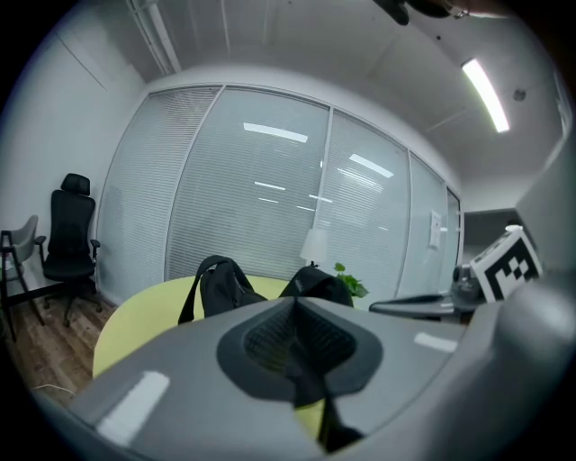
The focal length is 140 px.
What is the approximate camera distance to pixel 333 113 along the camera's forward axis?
1.120m

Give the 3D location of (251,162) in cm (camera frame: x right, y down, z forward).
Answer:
(-29.2, -52.2, 96.1)

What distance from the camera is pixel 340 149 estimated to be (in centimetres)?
110.8

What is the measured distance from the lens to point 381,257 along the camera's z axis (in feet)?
3.784

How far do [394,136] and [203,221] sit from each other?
227.1cm

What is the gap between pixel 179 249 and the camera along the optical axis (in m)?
0.846

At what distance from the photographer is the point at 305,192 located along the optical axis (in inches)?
40.52

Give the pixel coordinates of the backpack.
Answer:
[225,284]

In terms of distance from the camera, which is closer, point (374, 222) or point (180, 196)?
point (180, 196)

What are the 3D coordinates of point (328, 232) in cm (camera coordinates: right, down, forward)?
(31.4, 2.0, 105.5)

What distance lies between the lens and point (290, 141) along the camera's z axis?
1021 mm

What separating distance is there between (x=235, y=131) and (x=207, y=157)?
12.39 inches

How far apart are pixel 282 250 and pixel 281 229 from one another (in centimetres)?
15.9

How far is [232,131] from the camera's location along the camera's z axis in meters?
0.937

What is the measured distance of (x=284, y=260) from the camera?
985mm

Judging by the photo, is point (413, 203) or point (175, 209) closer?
point (175, 209)

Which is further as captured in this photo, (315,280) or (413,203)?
(413,203)

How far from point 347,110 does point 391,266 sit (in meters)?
1.744
